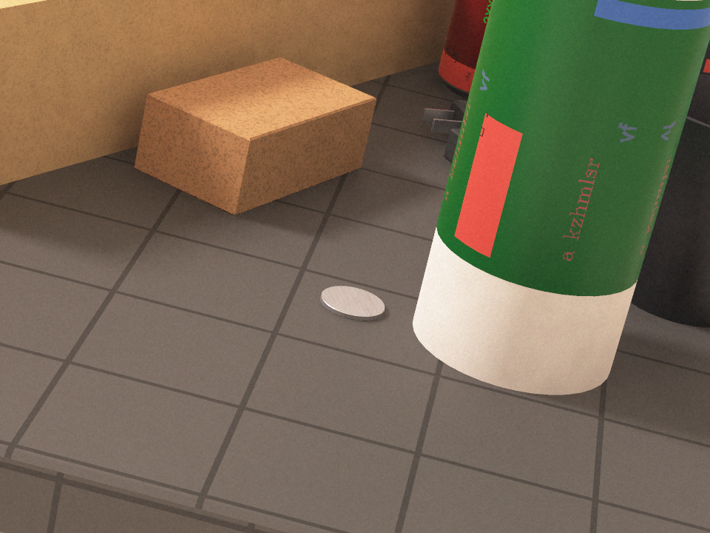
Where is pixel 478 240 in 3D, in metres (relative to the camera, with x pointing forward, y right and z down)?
(0.705, 0.043, -0.009)

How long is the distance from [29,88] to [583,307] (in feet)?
0.762

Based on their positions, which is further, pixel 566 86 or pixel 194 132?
pixel 194 132

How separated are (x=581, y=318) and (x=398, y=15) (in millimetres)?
320

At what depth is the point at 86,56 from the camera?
0.797 meters

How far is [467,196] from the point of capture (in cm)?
70.7

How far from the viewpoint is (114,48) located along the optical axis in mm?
810

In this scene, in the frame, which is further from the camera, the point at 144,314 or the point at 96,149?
the point at 96,149

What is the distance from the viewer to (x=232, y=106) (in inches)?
32.27

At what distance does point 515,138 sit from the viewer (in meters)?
0.687

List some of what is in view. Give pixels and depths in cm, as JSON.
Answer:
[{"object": "coin", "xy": [352, 303], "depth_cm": 75.0}]

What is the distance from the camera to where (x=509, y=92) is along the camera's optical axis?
68.5cm

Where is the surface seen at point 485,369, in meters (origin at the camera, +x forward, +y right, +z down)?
(0.717, 0.047, 0.037)

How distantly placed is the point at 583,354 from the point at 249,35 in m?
0.251

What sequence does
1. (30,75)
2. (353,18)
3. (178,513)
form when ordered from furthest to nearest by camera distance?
(353,18) → (30,75) → (178,513)

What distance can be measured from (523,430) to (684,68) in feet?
0.442

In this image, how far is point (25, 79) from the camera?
0.771 meters

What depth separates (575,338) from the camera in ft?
2.339
